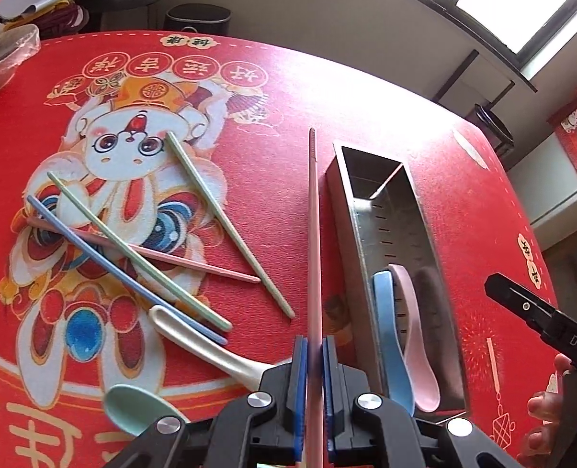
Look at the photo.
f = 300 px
extra depth of pixel column 523, row 411 over pixel column 247, row 361: 5 centimeters
extra depth of pixel column 451, row 37 over pixel column 344, row 398: 90 centimeters
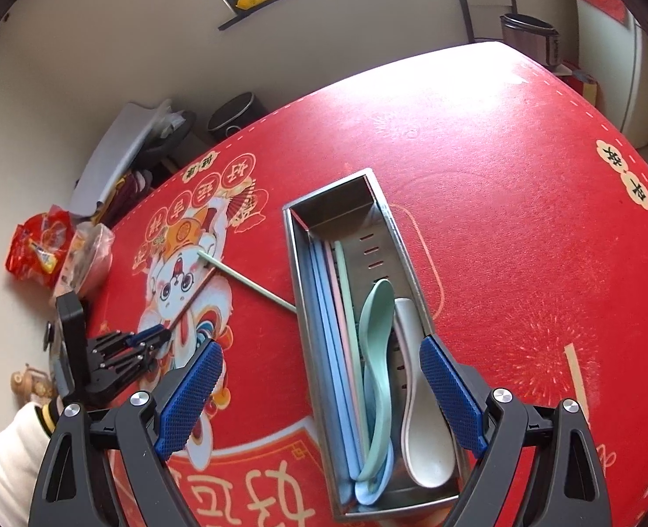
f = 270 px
extra depth of pixel column 417, row 167 over pixel column 316, row 481: 10 centimeters
extra depth of pixel column 195, row 290 over pixel column 522, row 146: 10 centimeters
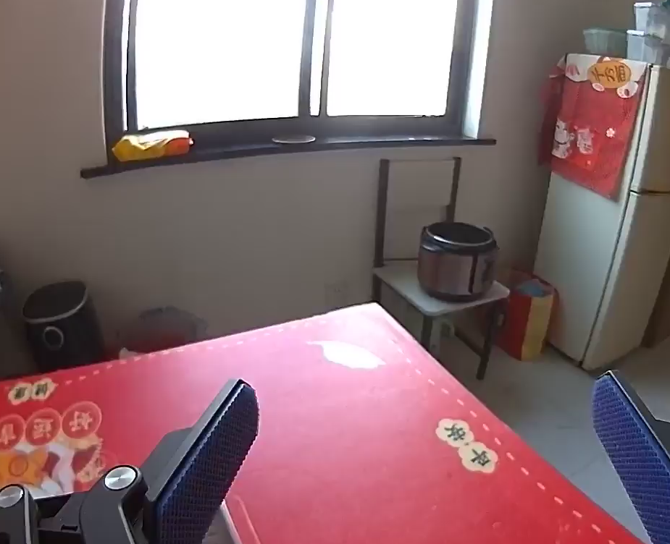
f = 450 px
extra depth of pixel column 573, row 265 over pixel column 169, row 288: 28 centimeters
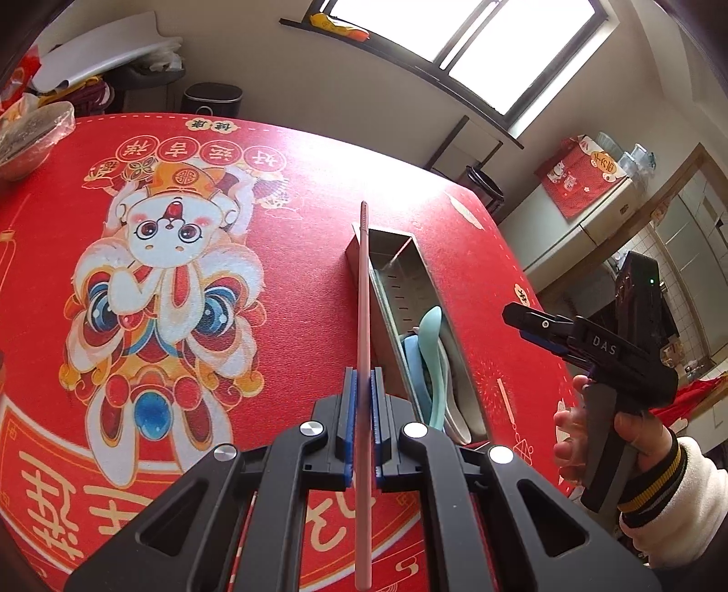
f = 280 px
extra depth of pixel column 207, row 110 over pixel column 512, row 409: 34 centimeters
